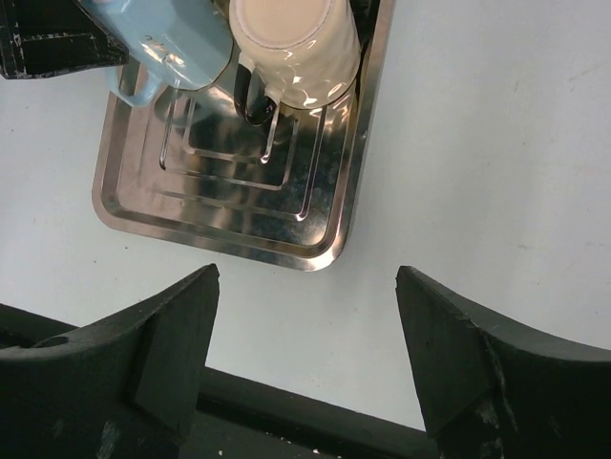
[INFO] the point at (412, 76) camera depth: 31.1 cm
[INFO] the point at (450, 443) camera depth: 9.5 cm
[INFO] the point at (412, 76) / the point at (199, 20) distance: 17.9 cm
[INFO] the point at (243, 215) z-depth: 34.2 cm
